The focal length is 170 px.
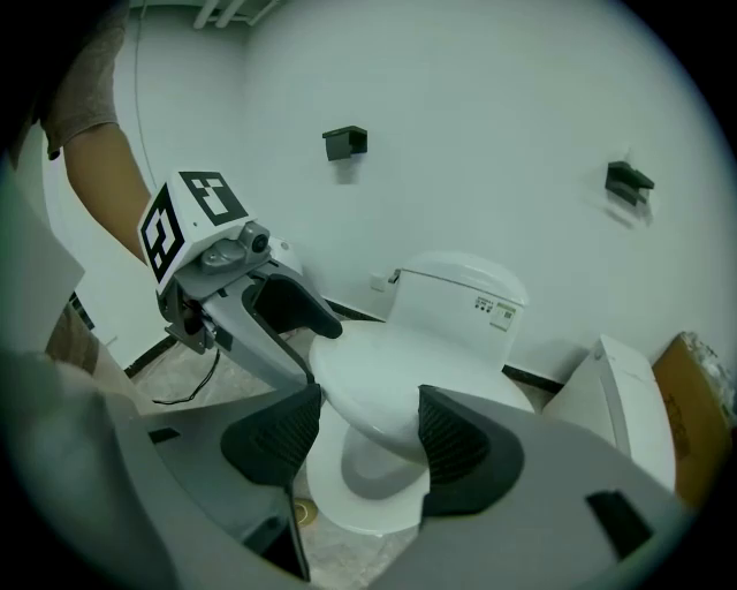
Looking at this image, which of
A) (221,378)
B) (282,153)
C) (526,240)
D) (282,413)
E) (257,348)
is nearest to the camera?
(282,413)

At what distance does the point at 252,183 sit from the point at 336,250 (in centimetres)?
102.4

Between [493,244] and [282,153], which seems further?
[282,153]

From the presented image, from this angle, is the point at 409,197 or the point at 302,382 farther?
the point at 409,197

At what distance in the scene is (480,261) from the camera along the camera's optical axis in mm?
439

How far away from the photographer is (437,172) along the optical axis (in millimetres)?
571

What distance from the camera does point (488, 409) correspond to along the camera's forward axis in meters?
0.052

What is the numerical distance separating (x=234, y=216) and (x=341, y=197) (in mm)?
865

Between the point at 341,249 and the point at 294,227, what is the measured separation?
44.2 cm

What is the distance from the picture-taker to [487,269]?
406 millimetres

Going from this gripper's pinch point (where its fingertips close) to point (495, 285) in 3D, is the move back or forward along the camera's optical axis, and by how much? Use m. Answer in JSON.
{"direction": "forward", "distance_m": 0.276}

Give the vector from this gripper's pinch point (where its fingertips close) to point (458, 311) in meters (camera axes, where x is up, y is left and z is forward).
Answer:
(0.012, -0.263, 0.353)

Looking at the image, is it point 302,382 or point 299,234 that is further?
point 299,234

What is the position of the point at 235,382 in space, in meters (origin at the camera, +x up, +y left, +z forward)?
(-0.463, 0.727, 0.762)

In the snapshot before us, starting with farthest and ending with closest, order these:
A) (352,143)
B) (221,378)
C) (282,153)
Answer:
(282,153), (221,378), (352,143)

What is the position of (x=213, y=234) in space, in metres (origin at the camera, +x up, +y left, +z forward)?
(0.042, 0.104, 0.090)

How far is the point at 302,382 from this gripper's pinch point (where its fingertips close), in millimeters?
39

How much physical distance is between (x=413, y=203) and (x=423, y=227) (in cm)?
11.2

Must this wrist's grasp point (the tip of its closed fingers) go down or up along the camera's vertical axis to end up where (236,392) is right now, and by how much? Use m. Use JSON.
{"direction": "down", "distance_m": 0.448}

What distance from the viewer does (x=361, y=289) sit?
1.083 meters

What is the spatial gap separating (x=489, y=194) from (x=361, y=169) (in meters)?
0.571

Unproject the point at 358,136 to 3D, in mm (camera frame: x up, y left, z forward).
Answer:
(703, 42, 601)

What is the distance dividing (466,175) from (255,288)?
752 mm

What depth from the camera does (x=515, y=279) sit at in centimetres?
38.9

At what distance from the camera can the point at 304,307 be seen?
0.609 ft

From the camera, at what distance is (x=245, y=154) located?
1015 millimetres

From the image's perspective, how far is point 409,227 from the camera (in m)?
0.746
